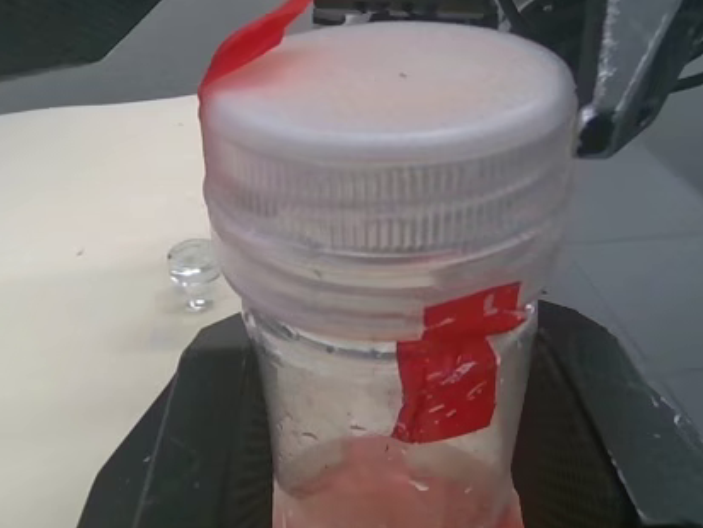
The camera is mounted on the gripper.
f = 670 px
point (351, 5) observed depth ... 12.8 cm
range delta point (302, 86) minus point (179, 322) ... -27.4 cm
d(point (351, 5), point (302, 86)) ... 7.2 cm
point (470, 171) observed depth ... 5.6 cm
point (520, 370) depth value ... 7.1 cm
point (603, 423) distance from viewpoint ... 6.2 cm
